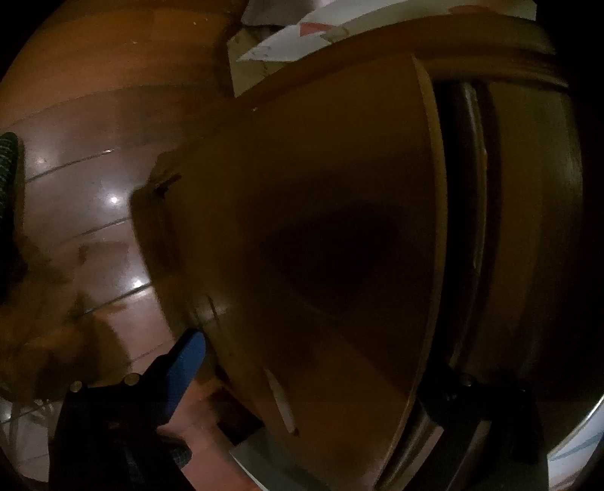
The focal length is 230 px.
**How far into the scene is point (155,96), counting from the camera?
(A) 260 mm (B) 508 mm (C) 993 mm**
(A) 260 mm

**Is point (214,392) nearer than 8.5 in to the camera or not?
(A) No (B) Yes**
(A) No

